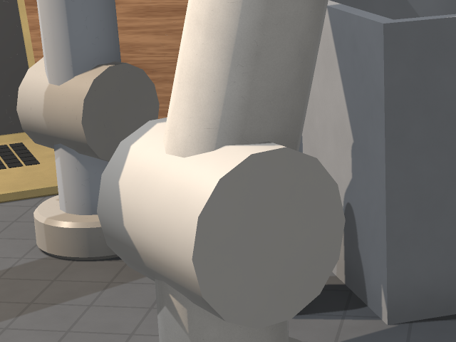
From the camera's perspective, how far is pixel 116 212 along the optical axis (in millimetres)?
643

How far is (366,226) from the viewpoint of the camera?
32.66 inches

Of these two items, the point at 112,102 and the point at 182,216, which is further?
the point at 112,102

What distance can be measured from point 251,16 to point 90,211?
433mm

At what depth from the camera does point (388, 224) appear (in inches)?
31.15

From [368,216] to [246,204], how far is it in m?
0.26

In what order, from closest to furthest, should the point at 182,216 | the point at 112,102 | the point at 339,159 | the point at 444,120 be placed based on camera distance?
the point at 182,216 → the point at 444,120 → the point at 339,159 → the point at 112,102

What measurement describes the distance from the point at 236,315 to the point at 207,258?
0.04m

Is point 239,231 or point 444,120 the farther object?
point 444,120

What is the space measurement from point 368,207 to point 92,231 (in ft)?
0.88

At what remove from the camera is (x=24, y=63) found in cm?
139.5

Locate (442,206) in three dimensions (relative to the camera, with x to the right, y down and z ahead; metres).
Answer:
(0.153, 0.025, 0.799)

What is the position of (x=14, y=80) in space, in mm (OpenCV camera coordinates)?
(-266, -113, 1388)

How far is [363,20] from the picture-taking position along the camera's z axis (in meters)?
0.79

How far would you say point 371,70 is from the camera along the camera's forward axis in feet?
2.57

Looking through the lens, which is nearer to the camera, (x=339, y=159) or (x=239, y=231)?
(x=239, y=231)

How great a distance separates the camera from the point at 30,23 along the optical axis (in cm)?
155.3

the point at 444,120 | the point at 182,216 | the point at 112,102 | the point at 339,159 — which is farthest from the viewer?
the point at 112,102

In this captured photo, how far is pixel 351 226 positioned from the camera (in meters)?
0.86

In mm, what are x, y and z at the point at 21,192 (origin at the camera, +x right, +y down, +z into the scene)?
(-216, 22, 1165)

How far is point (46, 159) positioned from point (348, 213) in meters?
0.52

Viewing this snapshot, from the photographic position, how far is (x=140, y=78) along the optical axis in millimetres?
973

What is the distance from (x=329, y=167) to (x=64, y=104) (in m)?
0.23
